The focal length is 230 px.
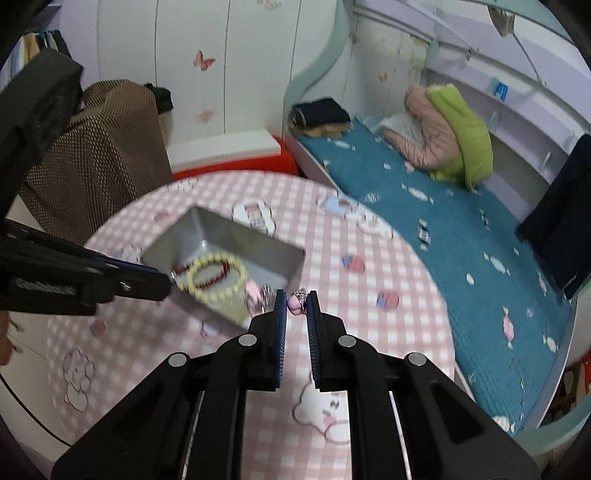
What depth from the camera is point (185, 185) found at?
371 mm

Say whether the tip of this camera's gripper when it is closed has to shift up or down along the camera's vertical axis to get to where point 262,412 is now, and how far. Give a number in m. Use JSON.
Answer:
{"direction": "down", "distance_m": 0.120}

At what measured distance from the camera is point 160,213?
320 millimetres

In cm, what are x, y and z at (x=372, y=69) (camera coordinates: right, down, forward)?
(53.3, -117.8, 118.5)

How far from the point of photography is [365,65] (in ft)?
3.775

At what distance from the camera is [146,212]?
1.047ft

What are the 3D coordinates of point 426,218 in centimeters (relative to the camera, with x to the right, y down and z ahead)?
(53.5, -9.1, 81.4)

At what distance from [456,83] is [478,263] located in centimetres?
137.8

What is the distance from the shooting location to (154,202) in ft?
1.101

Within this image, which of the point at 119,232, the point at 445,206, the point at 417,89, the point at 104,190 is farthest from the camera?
the point at 417,89

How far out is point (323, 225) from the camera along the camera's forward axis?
329 millimetres

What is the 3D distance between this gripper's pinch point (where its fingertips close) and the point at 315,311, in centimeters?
3.1

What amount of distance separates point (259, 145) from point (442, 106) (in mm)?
1044

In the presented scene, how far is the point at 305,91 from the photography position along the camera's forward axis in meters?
1.204

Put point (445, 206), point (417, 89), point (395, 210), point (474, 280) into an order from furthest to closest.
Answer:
point (417, 89) > point (445, 206) > point (395, 210) > point (474, 280)

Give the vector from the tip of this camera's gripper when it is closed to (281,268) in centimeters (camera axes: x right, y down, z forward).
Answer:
(-1.6, -0.6, 12.1)

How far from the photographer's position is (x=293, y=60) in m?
1.033

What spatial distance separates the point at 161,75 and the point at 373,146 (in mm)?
1280

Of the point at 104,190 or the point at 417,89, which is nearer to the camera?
the point at 104,190

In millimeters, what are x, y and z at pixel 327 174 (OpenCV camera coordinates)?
(146, -292, 977)

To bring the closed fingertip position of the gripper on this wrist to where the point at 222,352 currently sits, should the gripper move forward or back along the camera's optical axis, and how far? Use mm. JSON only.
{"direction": "back", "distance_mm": 60}

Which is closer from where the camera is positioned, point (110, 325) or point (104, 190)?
point (110, 325)

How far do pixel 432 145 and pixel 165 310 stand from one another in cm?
129.1

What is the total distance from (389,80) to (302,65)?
0.700m

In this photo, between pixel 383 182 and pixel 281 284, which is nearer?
pixel 281 284

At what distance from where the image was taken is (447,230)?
0.778m

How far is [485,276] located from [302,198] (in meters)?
0.777
